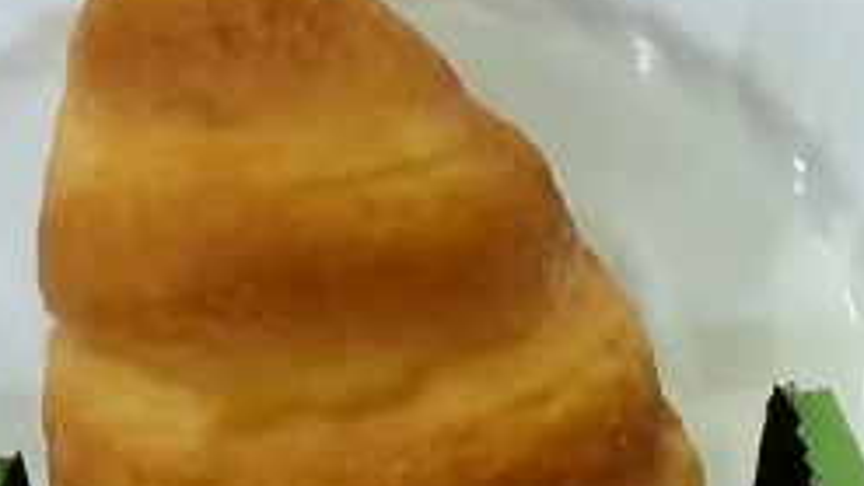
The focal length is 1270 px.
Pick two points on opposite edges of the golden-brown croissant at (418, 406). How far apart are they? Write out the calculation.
True size: about 6.0 cm
Endpoints: (43, 429), (661, 392)
Size in the image = sqrt((661 - 43)^2 + (429 - 392)^2) = 619 px
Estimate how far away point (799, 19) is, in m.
0.12
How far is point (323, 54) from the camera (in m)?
0.11
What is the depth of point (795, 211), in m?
0.13
